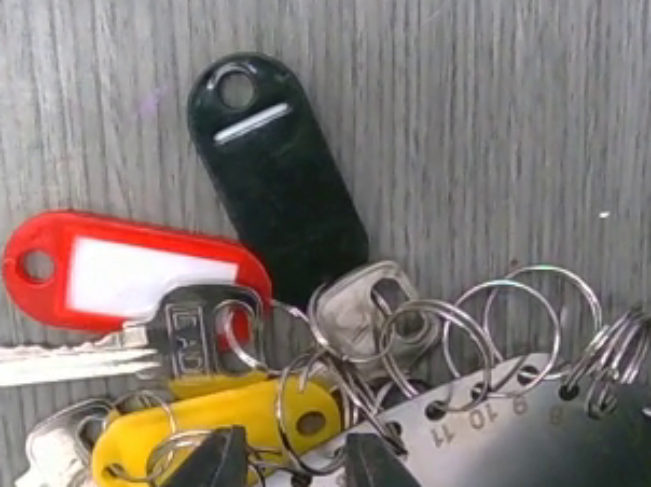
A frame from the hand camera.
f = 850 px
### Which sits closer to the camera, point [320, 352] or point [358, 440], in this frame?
point [358, 440]

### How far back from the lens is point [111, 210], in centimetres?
15.7

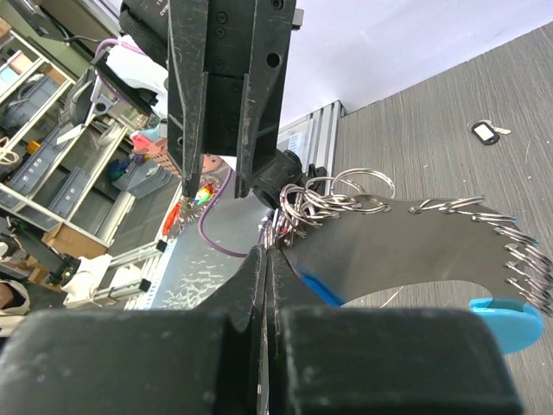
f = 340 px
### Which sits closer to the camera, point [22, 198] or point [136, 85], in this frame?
point [136, 85]

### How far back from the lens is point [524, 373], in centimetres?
31.3

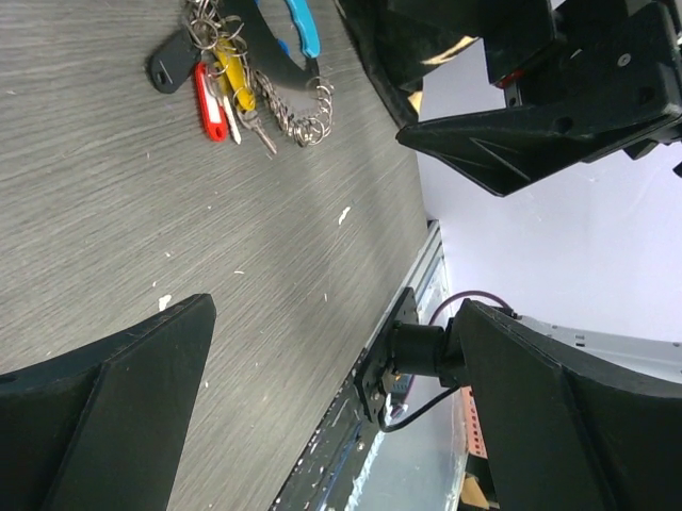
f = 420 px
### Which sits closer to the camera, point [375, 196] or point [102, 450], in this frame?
point [102, 450]

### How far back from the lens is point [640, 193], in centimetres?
62.4

